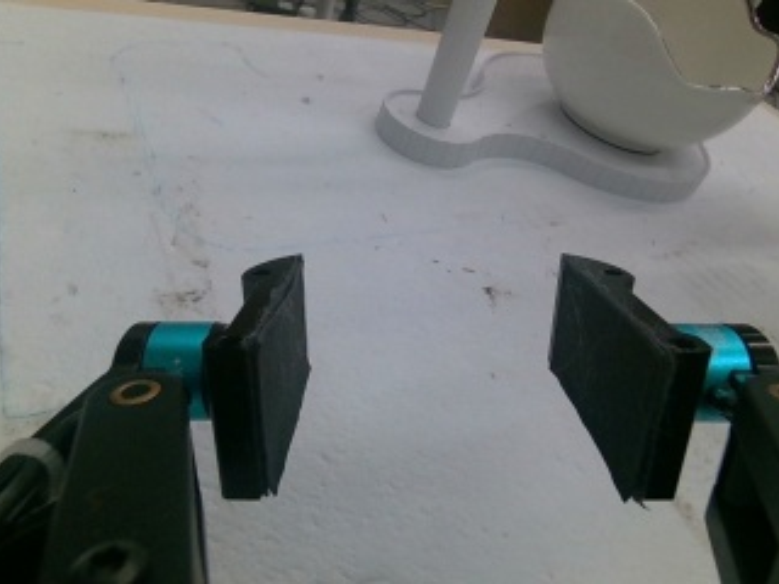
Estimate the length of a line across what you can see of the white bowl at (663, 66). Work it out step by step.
Real span ≈ 12.7 cm
Edges: (548, 76), (777, 76)
Span in pixels = 777 − 548 = 229 px
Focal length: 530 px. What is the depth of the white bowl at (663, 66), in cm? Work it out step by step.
Depth = focal length × real span ÷ span in pixels = 530 × 12.7 ÷ 229 = 29.4 cm
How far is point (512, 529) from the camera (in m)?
0.15
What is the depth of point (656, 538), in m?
0.16
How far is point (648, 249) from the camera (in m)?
0.28
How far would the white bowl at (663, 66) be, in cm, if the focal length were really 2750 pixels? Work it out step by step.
Depth = focal length × real span ÷ span in pixels = 2750 × 12.7 ÷ 229 = 152.5 cm
